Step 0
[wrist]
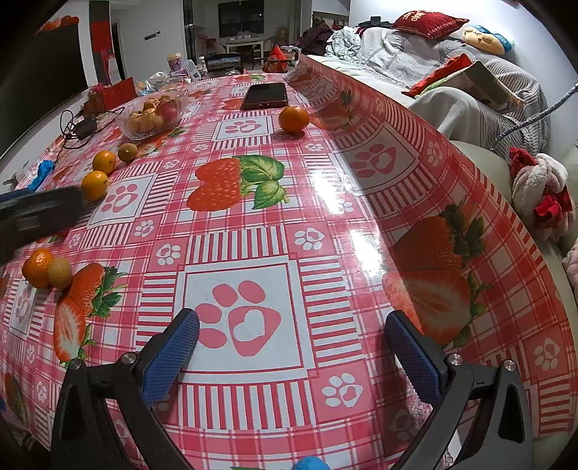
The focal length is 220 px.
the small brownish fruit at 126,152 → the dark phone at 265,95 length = 0.247 meters.
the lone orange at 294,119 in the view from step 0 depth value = 0.219 meters.
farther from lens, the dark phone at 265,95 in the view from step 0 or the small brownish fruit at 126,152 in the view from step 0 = The dark phone.
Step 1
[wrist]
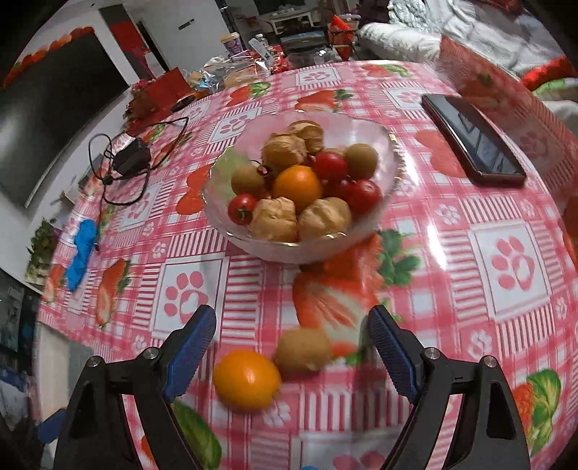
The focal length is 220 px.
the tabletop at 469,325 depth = 0.095 meters.
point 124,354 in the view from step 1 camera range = 0.145 meters.
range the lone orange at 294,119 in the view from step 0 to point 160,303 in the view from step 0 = 0.221 meters.
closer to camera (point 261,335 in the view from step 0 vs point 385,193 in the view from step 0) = Point 261,335 in the view from step 0.
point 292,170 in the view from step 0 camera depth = 0.191 meters.
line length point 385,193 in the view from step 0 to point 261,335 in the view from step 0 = 0.138 meters.
